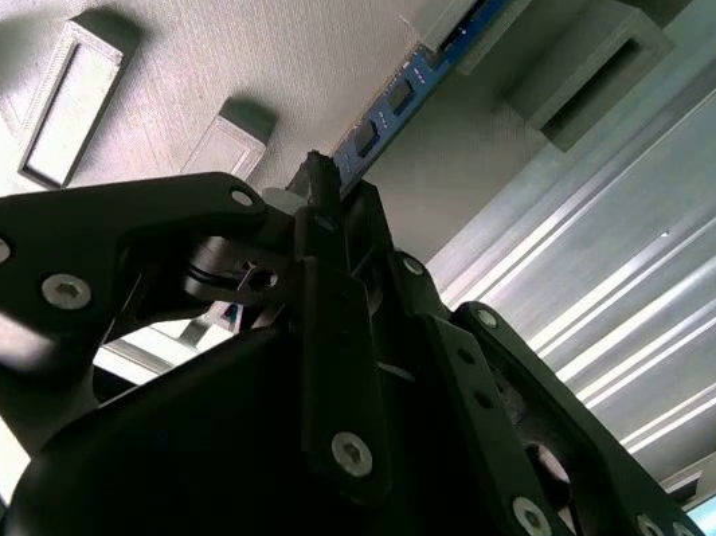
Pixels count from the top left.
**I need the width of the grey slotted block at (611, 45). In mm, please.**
23

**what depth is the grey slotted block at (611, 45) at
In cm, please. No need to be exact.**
13

